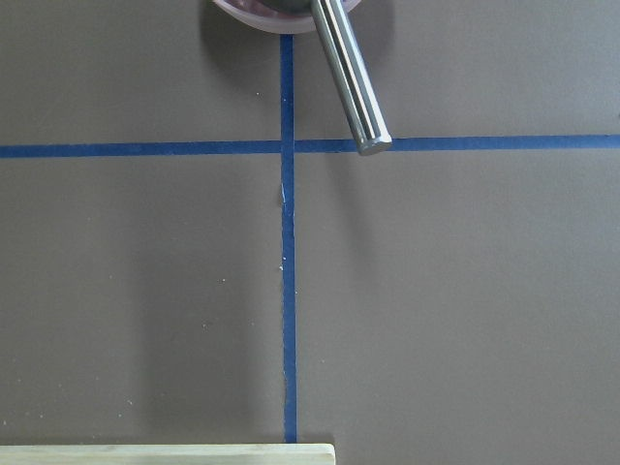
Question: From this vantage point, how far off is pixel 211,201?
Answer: 35.3 centimeters

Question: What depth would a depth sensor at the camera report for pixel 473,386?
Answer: 35.3 centimeters

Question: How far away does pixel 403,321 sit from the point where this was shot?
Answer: 35.2 centimeters

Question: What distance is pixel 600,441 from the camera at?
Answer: 35.2 centimeters

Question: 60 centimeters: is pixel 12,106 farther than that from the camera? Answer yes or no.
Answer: No

